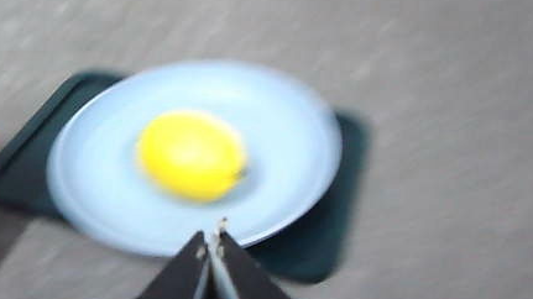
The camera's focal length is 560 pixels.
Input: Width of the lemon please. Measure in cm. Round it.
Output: About 7cm.
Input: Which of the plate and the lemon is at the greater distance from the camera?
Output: The plate.
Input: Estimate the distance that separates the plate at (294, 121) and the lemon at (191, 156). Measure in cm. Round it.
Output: About 11cm.
